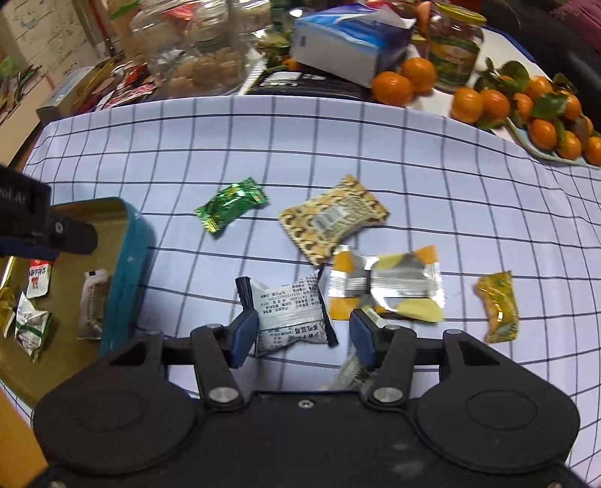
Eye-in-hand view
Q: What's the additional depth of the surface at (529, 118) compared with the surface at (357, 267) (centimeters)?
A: 5.3 cm
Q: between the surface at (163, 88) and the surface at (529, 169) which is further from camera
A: the surface at (163, 88)
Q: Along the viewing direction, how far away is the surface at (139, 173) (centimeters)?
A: 25.1 cm
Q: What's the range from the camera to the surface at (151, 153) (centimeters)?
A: 25.1 cm
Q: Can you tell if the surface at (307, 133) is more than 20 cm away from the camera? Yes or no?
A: yes
